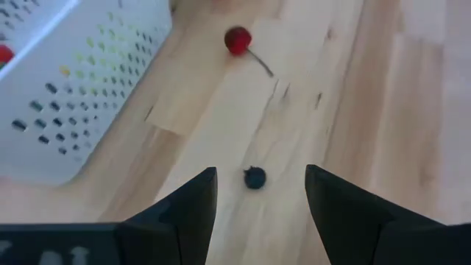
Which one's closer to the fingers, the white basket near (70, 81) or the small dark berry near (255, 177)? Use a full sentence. Given the white basket near (70, 81) and the small dark berry near (255, 177), the closer one to the gripper is the small dark berry.
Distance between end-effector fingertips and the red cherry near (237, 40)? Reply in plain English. Distance from the fingertips to the red cherry near (237, 40): 13 centimeters.
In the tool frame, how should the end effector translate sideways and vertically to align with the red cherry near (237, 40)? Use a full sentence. To line the gripper up with the red cherry near (237, 40) in its own frame, it should move 1 centimeter to the left and 6 centimeters up.
